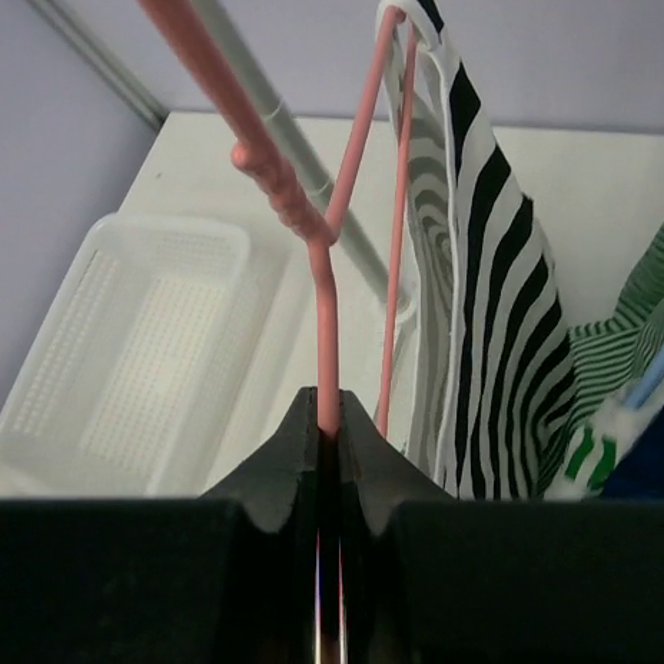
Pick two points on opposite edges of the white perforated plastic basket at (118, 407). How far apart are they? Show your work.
Real span ≈ 26.2 cm
Edge pixels: (46, 320), (234, 397)
Span in pixels = √((234 − 46)² + (397 − 320)²) = 203 px
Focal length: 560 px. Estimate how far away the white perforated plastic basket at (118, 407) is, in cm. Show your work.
Distance = focal length × real span / span in pixels = 560 × 26.2 / 203 = 72.3 cm
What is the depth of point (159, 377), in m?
0.732
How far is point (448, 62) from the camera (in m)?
0.209
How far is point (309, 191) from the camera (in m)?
0.412
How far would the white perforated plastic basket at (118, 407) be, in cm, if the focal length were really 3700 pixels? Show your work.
Distance = focal length × real span / span in pixels = 3700 × 26.2 / 203 = 477.5 cm
